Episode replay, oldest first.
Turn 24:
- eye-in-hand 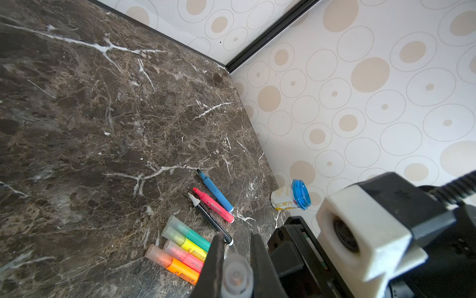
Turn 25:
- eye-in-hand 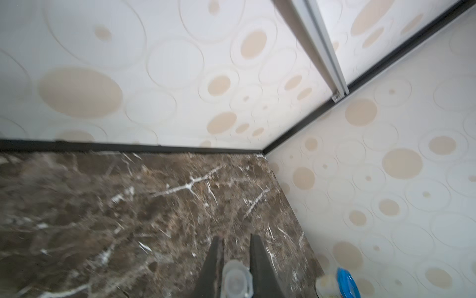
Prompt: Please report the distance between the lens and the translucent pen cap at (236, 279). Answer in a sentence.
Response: Relative to the camera, the translucent pen cap at (236, 279) sits at a depth of 64mm.

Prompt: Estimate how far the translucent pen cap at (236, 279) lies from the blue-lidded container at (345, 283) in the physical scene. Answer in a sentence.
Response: The translucent pen cap at (236, 279) lies at a distance from the blue-lidded container at (345, 283) of about 685mm.

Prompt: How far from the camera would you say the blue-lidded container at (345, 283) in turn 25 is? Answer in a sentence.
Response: The blue-lidded container at (345, 283) in turn 25 sits 532mm from the camera.

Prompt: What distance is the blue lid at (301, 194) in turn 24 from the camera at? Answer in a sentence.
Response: The distance between the lens and the blue lid at (301, 194) in turn 24 is 527mm.

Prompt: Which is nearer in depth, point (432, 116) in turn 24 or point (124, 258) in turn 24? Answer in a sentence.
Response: Looking at point (432, 116) in turn 24 and point (124, 258) in turn 24, the camera sits closer to point (124, 258) in turn 24.

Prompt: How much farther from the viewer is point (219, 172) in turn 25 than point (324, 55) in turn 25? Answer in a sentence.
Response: The distance from the camera to point (219, 172) in turn 25 exceeds that to point (324, 55) in turn 25 by 143mm.

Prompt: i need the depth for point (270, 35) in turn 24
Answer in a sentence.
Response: Seen from the camera, point (270, 35) in turn 24 lies at a depth of 669mm.

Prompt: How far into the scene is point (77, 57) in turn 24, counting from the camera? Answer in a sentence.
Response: The distance from the camera to point (77, 57) in turn 24 comes out to 246mm.

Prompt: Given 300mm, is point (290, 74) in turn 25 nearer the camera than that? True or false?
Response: false

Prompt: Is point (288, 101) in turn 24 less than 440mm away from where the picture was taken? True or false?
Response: false

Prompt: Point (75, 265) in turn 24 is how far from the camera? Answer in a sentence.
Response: The distance between the lens and point (75, 265) in turn 24 is 170mm.

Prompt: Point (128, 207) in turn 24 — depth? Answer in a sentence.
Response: Point (128, 207) in turn 24 is at a depth of 228mm.

